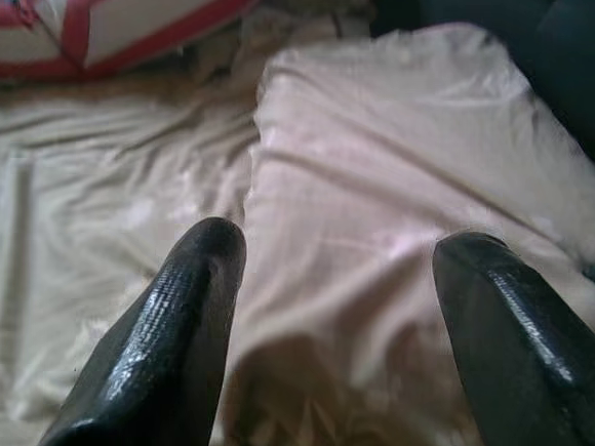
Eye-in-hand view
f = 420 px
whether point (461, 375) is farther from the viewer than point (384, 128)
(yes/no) no
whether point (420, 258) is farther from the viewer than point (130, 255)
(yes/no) no
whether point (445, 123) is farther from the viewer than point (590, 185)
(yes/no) yes
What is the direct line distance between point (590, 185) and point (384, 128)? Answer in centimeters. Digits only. 21.4
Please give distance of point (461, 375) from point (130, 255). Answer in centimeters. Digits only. 46.8
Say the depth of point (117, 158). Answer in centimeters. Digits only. 64.8
